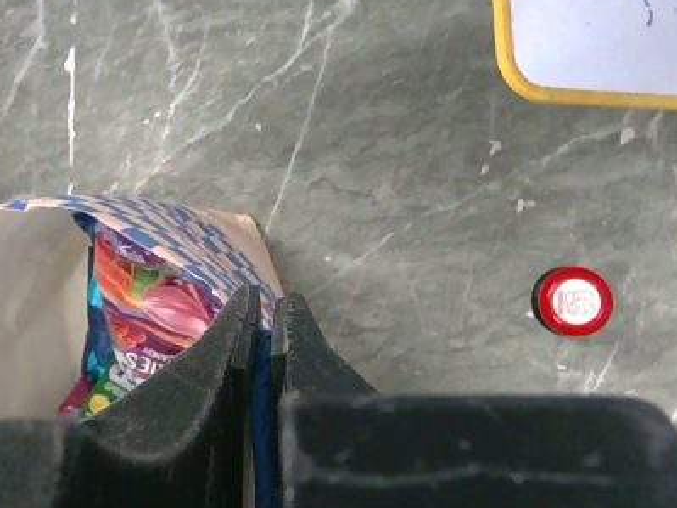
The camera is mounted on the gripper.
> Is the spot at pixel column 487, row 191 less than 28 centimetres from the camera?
nope
